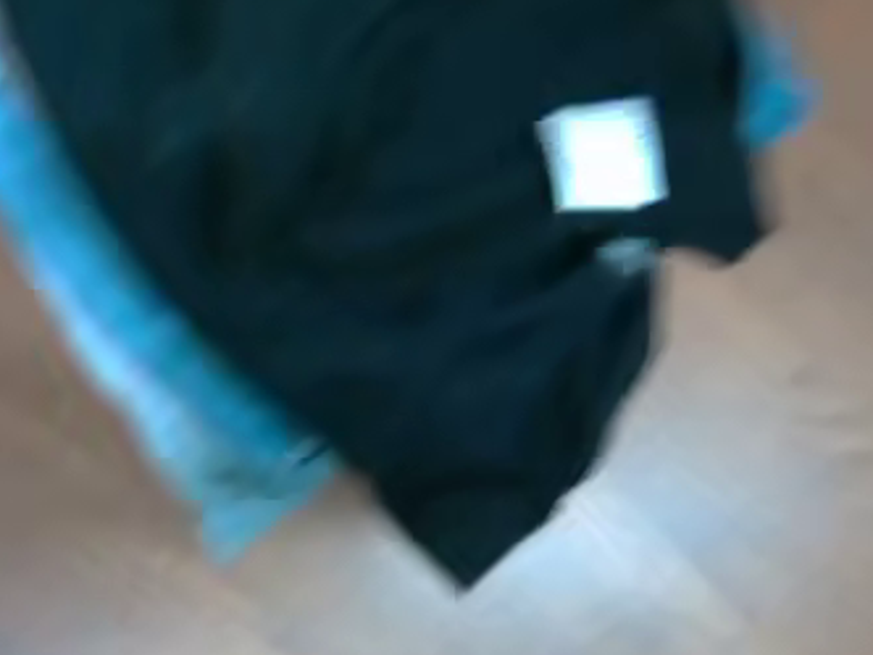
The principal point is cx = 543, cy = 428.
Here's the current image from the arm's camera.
Input: Write the position of the small white tag relative to the camera as x, y, z, in millimetres, using the axes x right, y down, z forward.
Output: [16, -81, 236]
